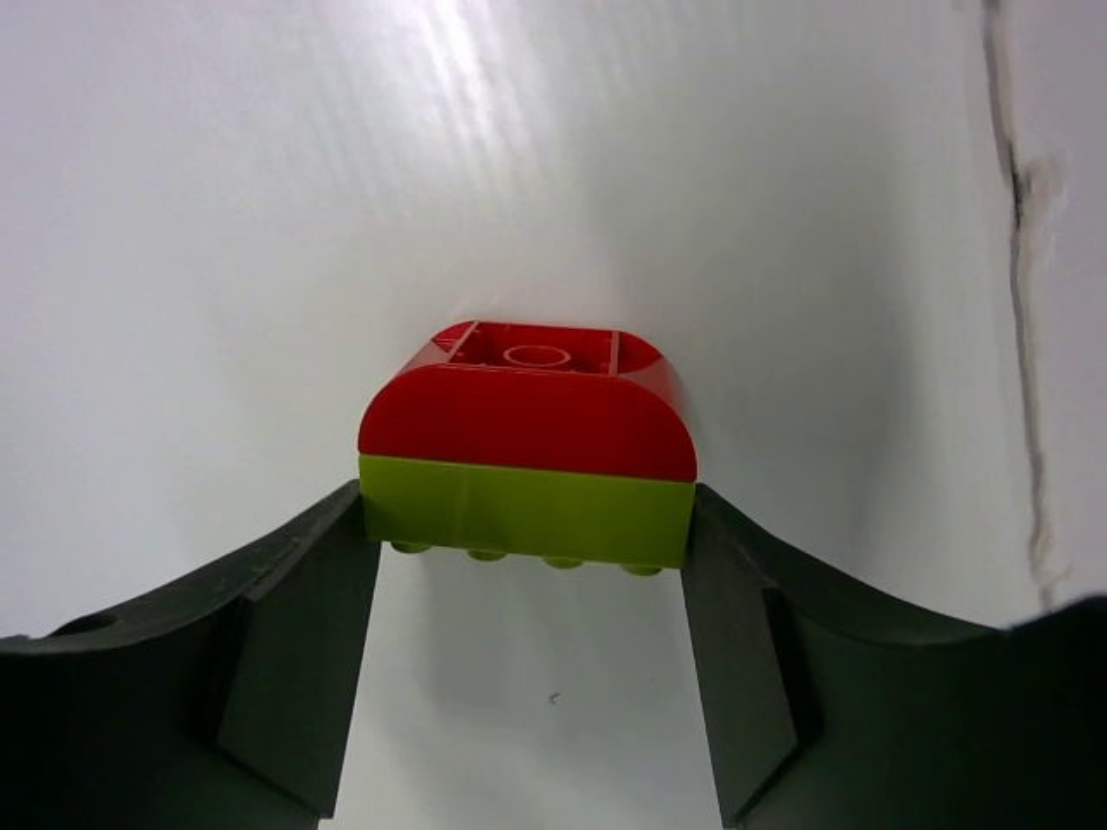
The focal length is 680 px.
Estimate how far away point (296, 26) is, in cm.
13.5
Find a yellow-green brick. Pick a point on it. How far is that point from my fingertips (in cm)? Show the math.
Where the fingertips would meet: pixel (529, 500), depth ≈ 14.9 cm
Yellow-green brick: pixel (620, 519), depth ≈ 12.7 cm
Forward = object depth − fingertip depth = 12.7 − 14.9 = -2.2 cm
Right of the fingertips ≈ 1.8 cm
Down from the fingertips ≈ 0.1 cm
Total distance = √(forward² + right² + down²) = √((-2.2)² + 1.8² + 0.1²) = 2.8 cm
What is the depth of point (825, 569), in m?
0.10
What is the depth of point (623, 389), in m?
0.12
